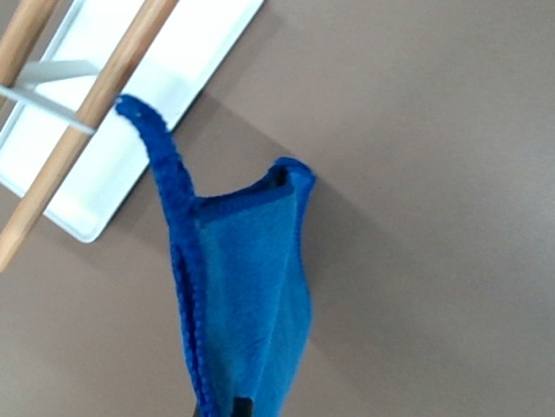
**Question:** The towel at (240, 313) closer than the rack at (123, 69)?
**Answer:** yes

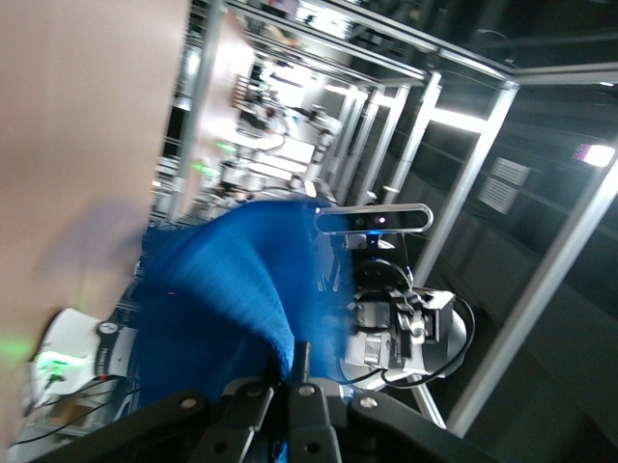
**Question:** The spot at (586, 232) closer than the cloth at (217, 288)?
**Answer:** no

